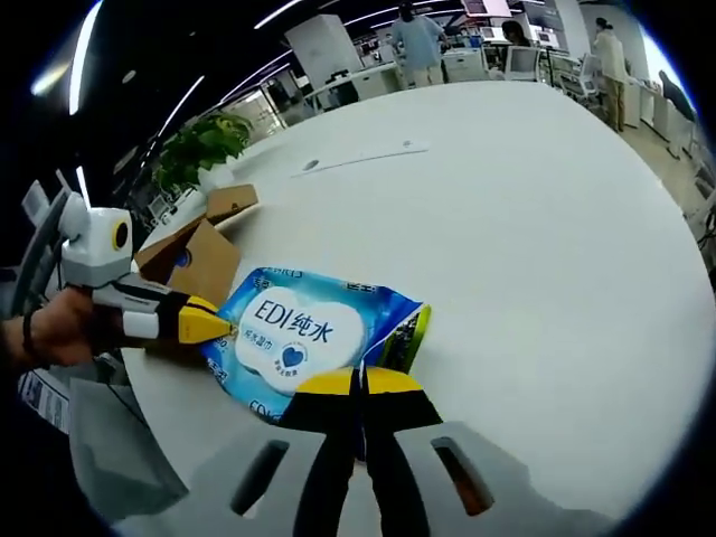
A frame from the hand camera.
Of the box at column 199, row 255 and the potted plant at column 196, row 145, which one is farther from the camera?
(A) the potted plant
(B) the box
A
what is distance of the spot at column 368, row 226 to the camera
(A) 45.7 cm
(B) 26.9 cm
B
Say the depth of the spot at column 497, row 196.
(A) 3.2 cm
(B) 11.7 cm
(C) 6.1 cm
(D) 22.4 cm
D
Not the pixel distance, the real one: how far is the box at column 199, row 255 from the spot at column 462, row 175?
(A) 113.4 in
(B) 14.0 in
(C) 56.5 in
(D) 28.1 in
B
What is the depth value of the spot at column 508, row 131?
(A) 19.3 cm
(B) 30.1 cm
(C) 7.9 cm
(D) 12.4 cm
B
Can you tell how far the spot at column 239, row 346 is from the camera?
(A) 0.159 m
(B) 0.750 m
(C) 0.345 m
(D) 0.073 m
A
